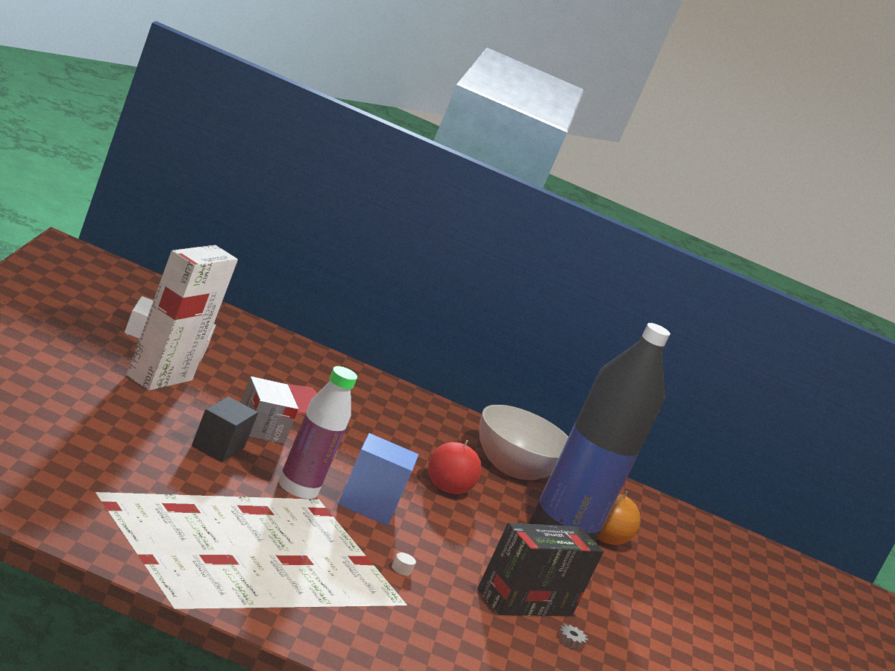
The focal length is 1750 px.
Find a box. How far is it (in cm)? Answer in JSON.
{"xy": [539, 569], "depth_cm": 199.1}
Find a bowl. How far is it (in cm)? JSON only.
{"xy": [523, 435], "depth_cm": 243.1}
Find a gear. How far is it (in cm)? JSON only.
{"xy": [571, 637], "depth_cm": 199.0}
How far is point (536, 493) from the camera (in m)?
2.341
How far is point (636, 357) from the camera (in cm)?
213.1
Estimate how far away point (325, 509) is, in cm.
206.4
